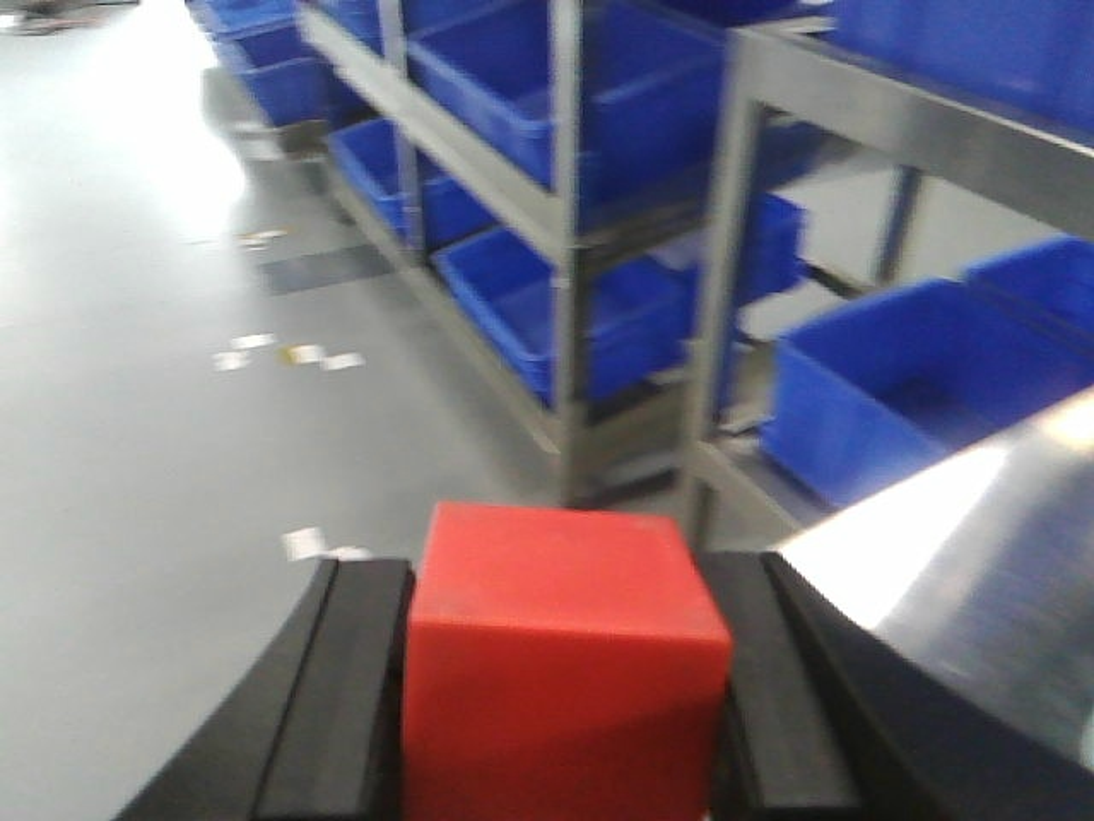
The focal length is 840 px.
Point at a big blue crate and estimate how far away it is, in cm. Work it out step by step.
Location: (901, 377)
Edges: (763, 447), (1017, 320)
Apparent span = sqrt((1017 - 763)^2 + (447 - 320)^2) = 284 px
Physical span: about 35.0 cm
Depth = focal length * physical span / apparent span = 840 * 35.0 / 284 = 103.5 cm
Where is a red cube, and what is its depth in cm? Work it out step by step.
Location: (568, 642)
Edges: (408, 660), (725, 680)
Apparent span = sqrt((725 - 408)^2 + (680 - 660)^2) = 318 px
Physical span: about 3.3 cm
Depth = focal length * physical span / apparent span = 840 * 3.3 / 318 = 8.7 cm
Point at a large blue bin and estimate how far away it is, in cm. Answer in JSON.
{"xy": [484, 67], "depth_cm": 155.7}
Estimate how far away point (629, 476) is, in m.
1.585
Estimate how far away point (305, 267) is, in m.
2.184
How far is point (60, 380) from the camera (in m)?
1.759
